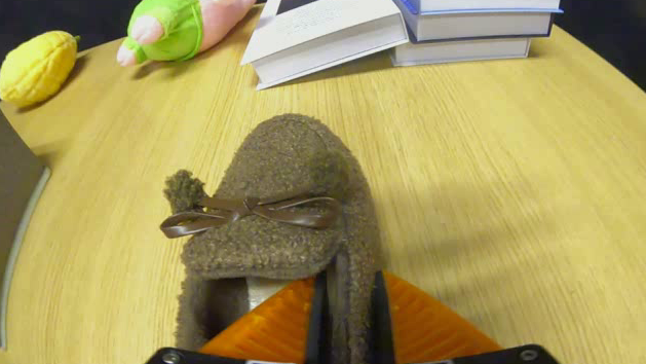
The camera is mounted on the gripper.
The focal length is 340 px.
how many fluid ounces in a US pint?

16 fl oz

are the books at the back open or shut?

The books are shut.

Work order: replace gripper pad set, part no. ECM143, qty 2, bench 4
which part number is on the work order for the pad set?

ECM143

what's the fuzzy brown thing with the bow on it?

It's a slipper.

Please report the distance between the lens and the light wood tabletop @ <558, 186>. (in centimetres) Answer in JSON.

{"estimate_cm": 18.3}

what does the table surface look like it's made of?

Light wood or wood veneer

